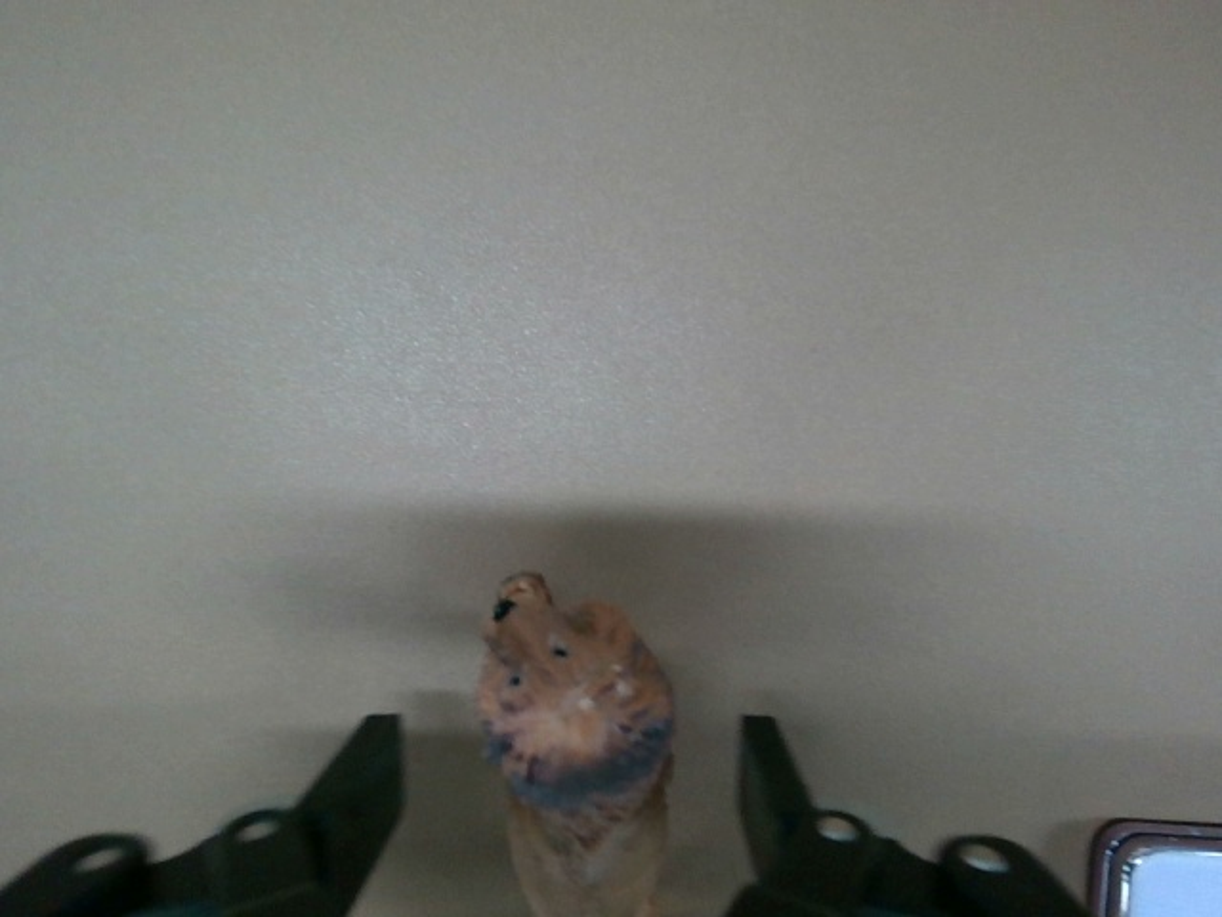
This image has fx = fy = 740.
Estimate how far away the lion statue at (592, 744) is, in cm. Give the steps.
Physical span ~ 3.2 cm
Edge pixels: (484, 744), (673, 744)
Span in pixels = 673 - 484 = 189 px
Depth = focal length * physical span / span in pixels = 740 * 3.2 / 189 = 12.5 cm
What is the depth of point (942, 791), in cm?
18.6
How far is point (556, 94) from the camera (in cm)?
17.7
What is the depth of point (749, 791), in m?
0.142
